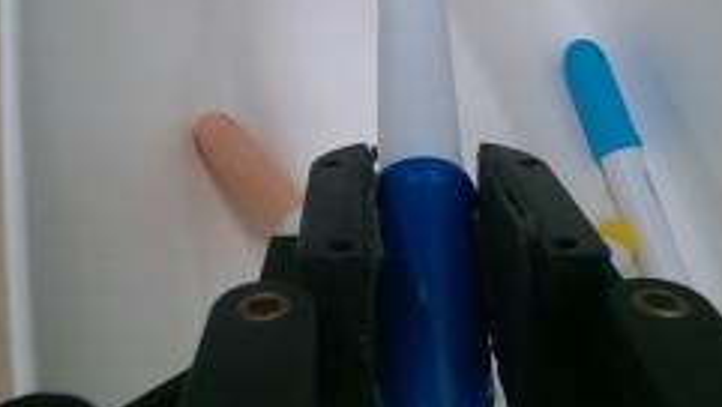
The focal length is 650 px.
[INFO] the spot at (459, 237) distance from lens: 9.4 cm
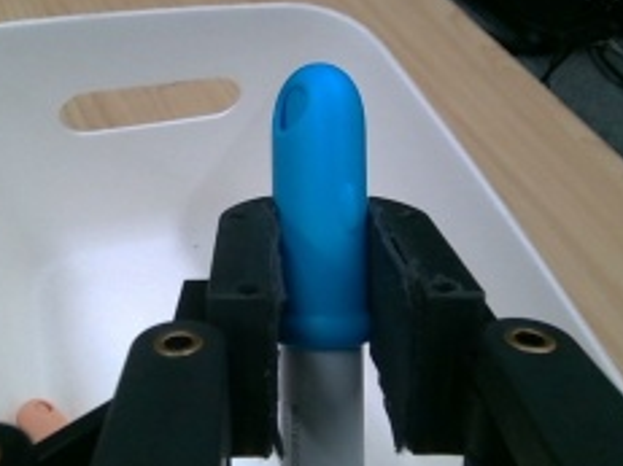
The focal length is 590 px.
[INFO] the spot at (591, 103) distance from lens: 159.3 cm
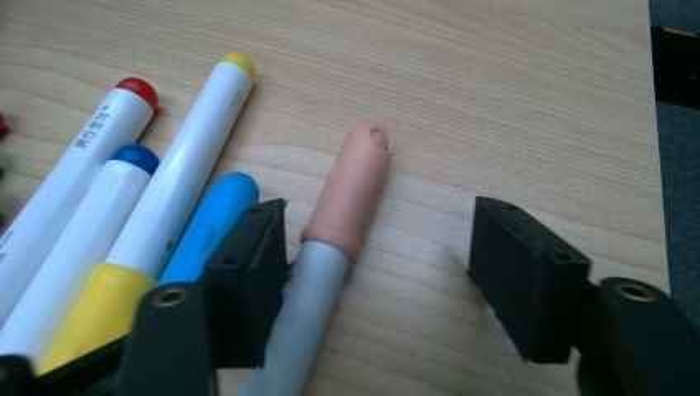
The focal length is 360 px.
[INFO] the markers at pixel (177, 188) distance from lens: 10.9 cm
